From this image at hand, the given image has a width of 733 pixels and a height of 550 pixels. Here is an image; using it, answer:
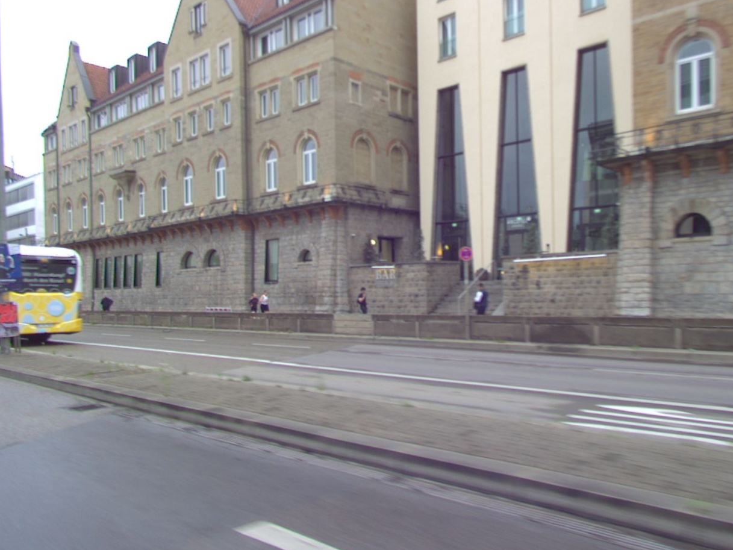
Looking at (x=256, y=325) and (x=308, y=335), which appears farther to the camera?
(x=256, y=325)

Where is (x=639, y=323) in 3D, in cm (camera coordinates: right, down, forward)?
(716, 122, 1541)

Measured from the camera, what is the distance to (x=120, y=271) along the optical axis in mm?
44938

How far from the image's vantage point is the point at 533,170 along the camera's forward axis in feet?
89.3

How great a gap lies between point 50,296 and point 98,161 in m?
31.5

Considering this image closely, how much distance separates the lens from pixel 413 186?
33.9 meters

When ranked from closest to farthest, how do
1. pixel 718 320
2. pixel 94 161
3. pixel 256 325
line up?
pixel 718 320
pixel 256 325
pixel 94 161

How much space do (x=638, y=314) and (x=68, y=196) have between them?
158 ft

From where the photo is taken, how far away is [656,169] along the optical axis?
1891 centimetres

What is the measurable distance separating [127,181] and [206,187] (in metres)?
10.7

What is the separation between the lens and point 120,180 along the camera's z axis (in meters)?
44.2

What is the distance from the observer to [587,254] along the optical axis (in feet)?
68.5

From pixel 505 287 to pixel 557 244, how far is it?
3188 millimetres

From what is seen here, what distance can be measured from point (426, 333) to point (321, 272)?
10.2 metres

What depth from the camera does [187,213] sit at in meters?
37.9

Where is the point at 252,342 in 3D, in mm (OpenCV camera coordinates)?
(-4323, 2504, 22981)

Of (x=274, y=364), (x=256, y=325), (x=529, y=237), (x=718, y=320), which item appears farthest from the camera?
(x=256, y=325)

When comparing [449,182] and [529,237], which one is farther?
[449,182]

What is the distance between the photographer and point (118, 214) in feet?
152

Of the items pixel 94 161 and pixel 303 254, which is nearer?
pixel 303 254

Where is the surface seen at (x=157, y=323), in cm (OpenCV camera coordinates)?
(-1137, 257, 3335)

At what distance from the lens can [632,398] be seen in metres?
8.77

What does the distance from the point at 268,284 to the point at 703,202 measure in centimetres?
2190
